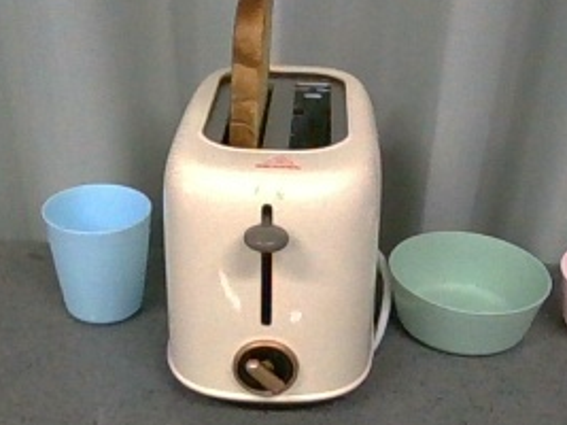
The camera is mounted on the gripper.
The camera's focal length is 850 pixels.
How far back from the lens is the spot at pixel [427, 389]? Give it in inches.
22.4 inches
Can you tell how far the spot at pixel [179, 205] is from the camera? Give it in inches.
19.1 inches
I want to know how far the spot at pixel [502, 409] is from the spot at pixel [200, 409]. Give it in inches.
7.9 inches
